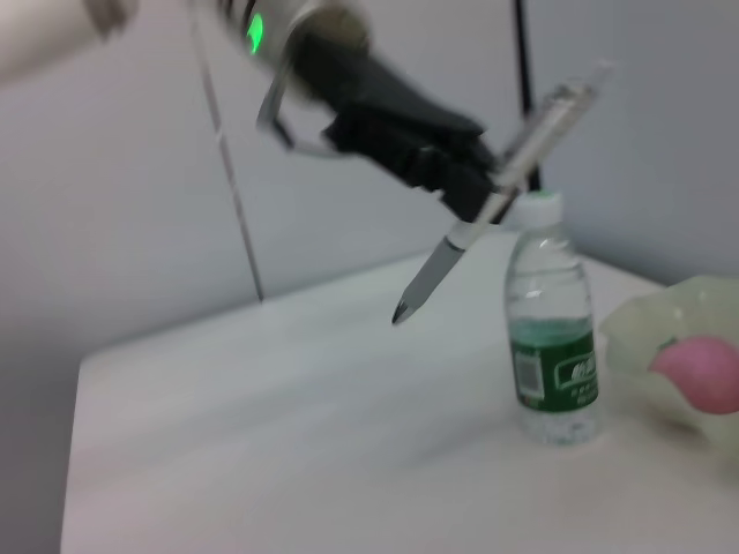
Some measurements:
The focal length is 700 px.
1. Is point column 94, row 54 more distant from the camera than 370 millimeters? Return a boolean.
true
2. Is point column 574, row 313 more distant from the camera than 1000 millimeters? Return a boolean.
false
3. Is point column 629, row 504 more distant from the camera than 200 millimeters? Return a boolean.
true
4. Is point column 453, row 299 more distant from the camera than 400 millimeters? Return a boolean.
true
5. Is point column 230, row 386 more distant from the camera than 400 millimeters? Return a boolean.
true
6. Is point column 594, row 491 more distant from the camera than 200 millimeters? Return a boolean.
true
